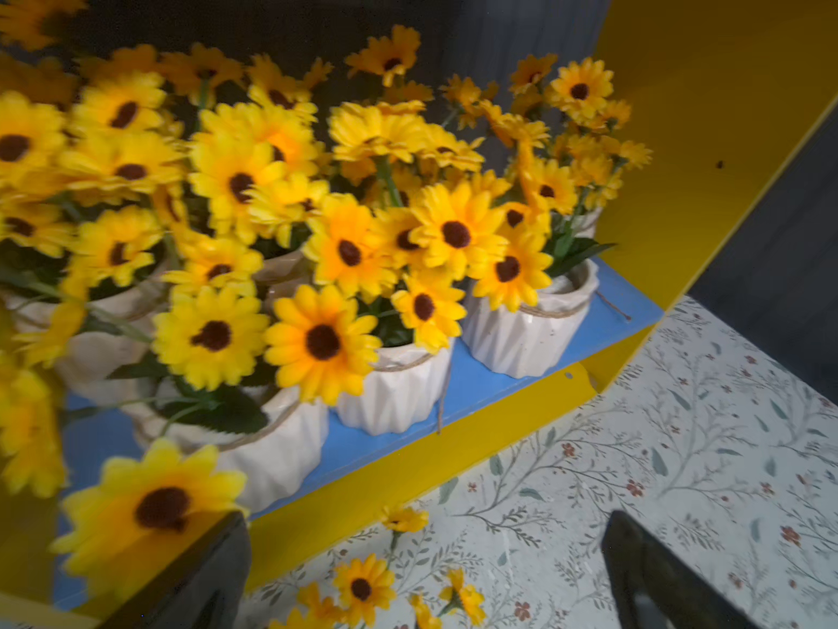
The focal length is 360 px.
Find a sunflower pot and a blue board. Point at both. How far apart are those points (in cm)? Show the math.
Sunflower pot: at (519, 342), depth ≈ 25.9 cm
Blue board: at (99, 437), depth ≈ 21.8 cm
Difference in the image plane ≈ 26.9 cm
Depth difference = 25.9 - 21.8 = 4.1 cm
Total distance = √(difference in the image plane² + depth difference²) = √(26.9² + 4.1²) = 27.2 cm
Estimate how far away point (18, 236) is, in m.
0.154
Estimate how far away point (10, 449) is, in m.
0.111
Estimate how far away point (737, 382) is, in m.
0.514
